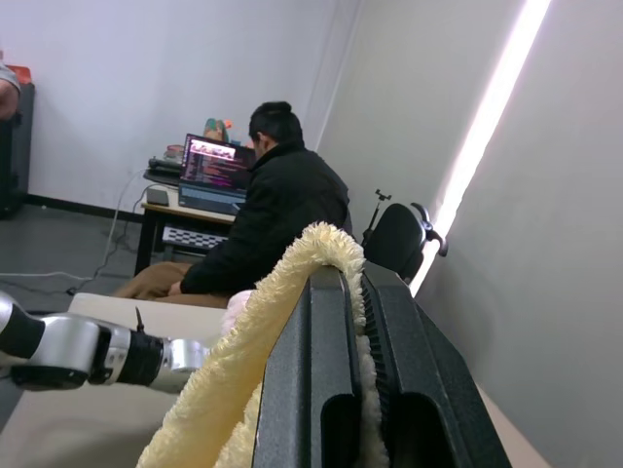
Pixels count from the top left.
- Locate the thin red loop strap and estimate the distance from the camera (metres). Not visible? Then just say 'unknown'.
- unknown
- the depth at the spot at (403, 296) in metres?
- 0.075 metres
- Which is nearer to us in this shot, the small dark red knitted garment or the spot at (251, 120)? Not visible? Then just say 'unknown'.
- unknown
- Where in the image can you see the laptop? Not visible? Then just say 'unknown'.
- (213, 166)
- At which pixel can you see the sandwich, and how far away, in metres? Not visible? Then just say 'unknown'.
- unknown
